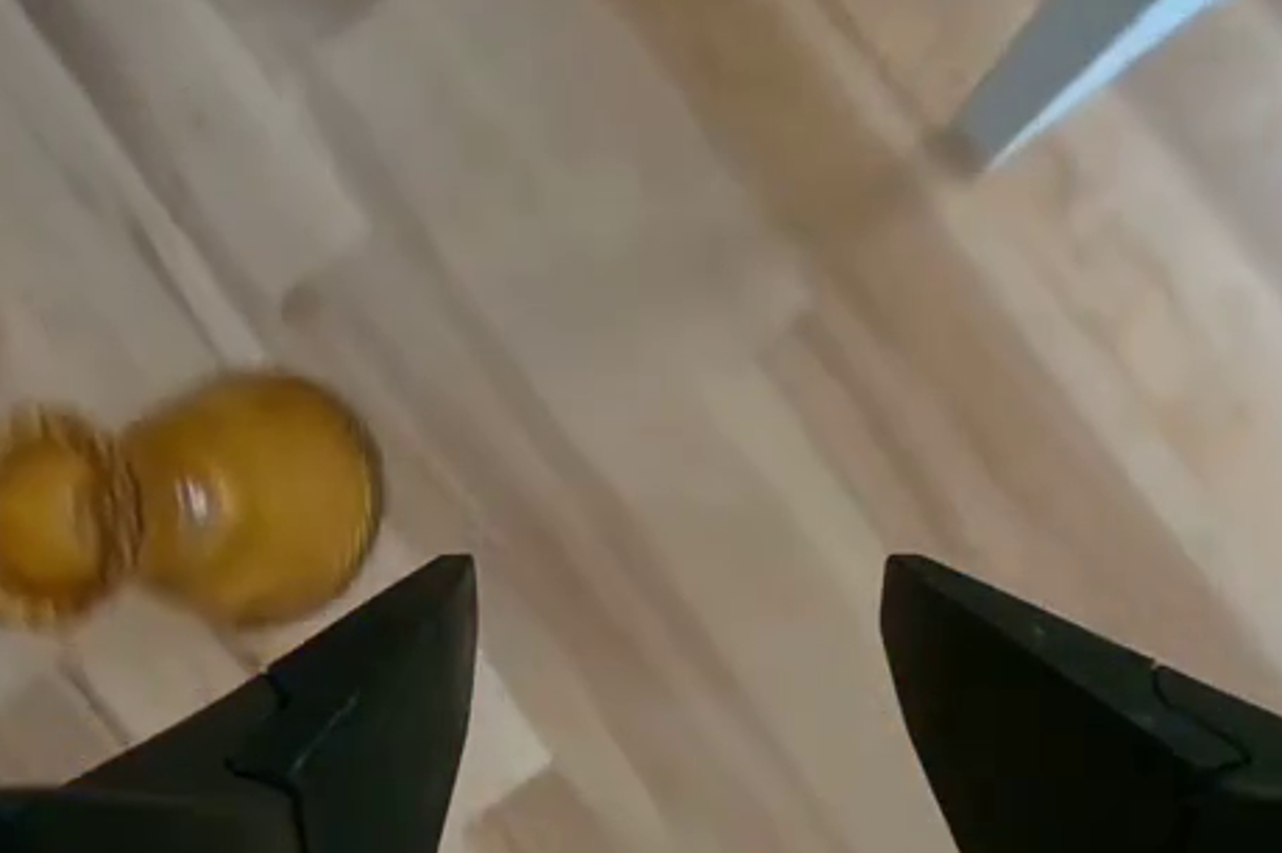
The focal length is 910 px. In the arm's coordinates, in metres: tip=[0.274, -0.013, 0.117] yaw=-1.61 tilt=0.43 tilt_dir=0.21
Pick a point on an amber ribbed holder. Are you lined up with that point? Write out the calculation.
Amber ribbed holder: at (218, 503)
Spot straight below the gripper: (713, 531)
Offset right in the picture ≈ -0.107 m
Offset up in the picture ≈ 0.008 m
Picture right, in the arm's axes = (cos(yaw), sin(yaw)) = (cos(-1.61), sin(-1.61)) = (-0.039, -0.999)
Picture up, in the arm's axes = (-sin(yaw), cos(yaw)) = (0.999, -0.039)
Move = offset right * picture right + offset up * picture up = -0.107 * (-0.039, -0.999) + 0.008 * (0.999, -0.039) = (0.012, 0.107) m
Target = tip + move = (0.274, -0.013) + (0.012, 0.107) = (0.286, 0.094) m
Length of the move = sqrt(0.012^2 + 0.107^2) = 0.108 m
Lined up (within 0.02 m)? 0.108 >= 0.02, so no
